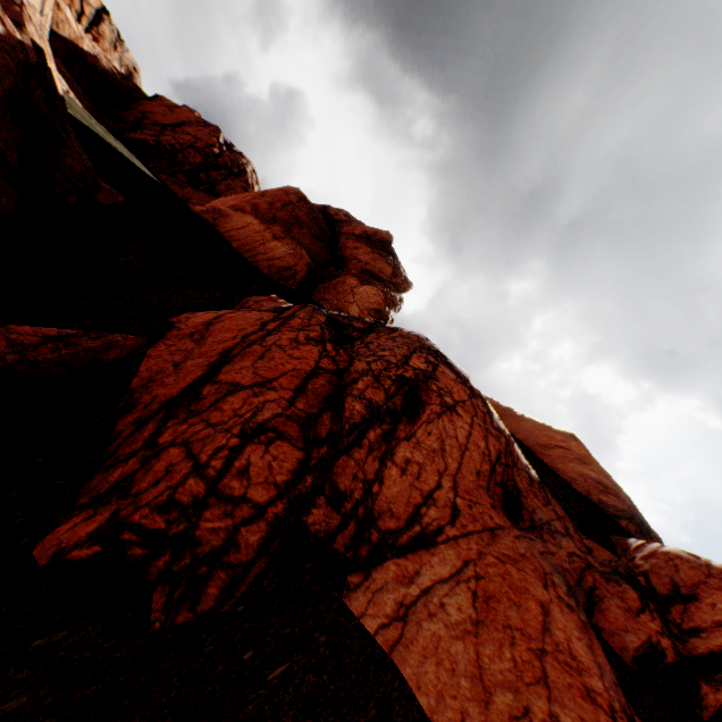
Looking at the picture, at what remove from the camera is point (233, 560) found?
317cm

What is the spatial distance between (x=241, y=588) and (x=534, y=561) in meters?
3.10

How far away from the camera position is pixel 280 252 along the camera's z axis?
717 inches

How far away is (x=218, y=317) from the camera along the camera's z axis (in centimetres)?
640

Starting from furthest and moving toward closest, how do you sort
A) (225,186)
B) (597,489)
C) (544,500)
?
(225,186)
(597,489)
(544,500)

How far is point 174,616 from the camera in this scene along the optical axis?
9.25 ft

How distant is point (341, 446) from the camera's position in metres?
4.19

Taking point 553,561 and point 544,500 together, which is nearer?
point 553,561

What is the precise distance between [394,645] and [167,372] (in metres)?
4.42

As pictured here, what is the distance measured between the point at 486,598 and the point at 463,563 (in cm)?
35

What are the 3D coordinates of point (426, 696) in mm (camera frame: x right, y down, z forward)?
(517, 2678, 2893)

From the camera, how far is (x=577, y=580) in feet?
14.4

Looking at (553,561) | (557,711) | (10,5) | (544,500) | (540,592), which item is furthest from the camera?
(10,5)

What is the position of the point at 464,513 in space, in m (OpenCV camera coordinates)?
(1.21, 1.79, 4.25)

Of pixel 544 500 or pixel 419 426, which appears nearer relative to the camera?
pixel 419 426

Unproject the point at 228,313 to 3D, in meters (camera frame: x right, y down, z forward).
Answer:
(-2.38, -0.84, 6.50)

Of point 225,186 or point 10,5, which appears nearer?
point 10,5

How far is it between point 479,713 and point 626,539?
13.9ft

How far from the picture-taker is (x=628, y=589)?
4532 mm

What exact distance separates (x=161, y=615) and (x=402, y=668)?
6.50ft

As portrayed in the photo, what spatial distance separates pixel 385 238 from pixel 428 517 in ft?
64.0

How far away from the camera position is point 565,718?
289 centimetres

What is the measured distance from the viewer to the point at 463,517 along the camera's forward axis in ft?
13.8
